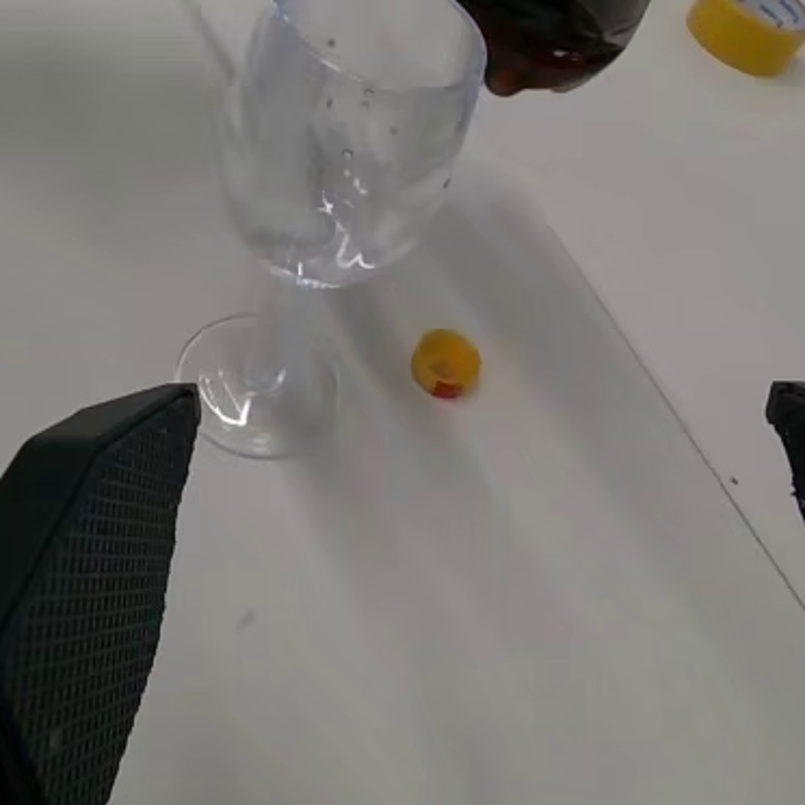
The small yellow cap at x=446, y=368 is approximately 31 millimeters in width.
